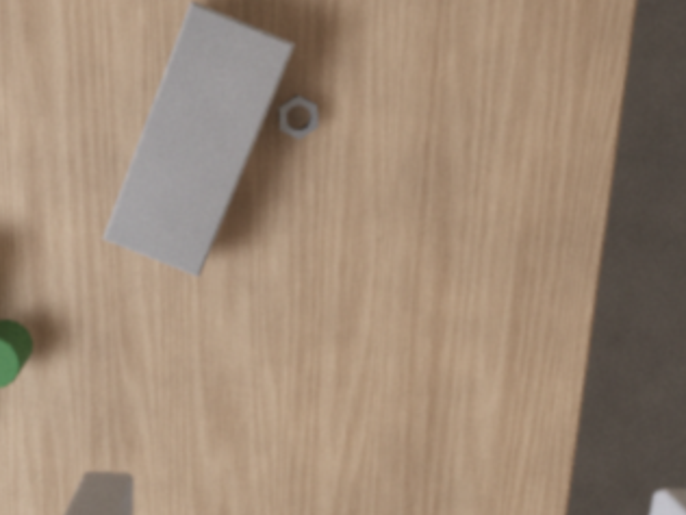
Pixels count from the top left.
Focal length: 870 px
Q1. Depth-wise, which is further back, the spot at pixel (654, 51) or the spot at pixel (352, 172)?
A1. the spot at pixel (654, 51)

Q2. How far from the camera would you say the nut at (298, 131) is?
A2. approx. 37.3 cm

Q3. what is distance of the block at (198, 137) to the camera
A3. approx. 34.6 cm

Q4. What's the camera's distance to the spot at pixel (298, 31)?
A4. approx. 37.1 cm

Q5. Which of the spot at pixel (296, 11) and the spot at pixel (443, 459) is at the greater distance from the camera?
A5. the spot at pixel (443, 459)

